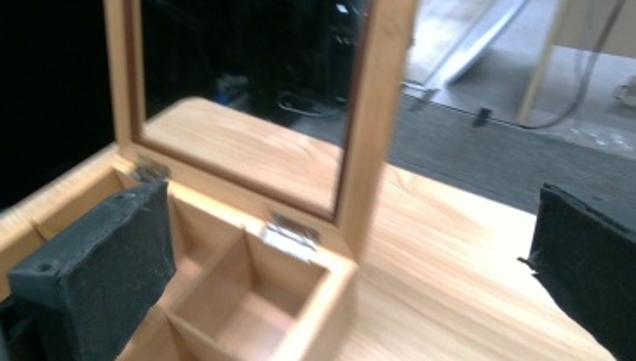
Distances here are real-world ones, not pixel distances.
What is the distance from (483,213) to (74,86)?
105.6 centimetres

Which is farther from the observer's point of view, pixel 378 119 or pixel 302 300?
pixel 302 300

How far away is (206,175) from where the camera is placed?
27.4 centimetres

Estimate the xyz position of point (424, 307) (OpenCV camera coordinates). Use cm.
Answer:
(7.9, 9.4, 28.2)

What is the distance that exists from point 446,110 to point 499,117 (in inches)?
8.05

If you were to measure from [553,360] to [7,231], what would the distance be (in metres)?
0.382

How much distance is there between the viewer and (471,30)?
2.050m

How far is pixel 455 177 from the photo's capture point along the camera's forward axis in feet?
4.285

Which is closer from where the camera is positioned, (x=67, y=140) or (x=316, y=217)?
(x=316, y=217)

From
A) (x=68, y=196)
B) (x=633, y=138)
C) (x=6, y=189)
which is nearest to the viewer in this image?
(x=68, y=196)

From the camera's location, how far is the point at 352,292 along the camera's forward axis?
24.2 centimetres

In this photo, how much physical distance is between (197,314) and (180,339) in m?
0.017

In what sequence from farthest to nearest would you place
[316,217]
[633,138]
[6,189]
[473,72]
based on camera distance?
[473,72], [633,138], [6,189], [316,217]

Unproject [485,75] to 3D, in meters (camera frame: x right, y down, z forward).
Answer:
(0.779, -0.487, 1.741)

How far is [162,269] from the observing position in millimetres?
86

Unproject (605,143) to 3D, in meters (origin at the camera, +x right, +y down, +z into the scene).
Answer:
(1.044, -0.133, 1.356)

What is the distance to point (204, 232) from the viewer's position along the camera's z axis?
11.19 inches

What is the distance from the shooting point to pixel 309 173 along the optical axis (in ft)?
0.834

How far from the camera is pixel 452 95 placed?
5.421 ft

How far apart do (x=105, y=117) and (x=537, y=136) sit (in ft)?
4.846

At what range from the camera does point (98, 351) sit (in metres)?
0.064

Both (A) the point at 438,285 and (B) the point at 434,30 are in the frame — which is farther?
(B) the point at 434,30
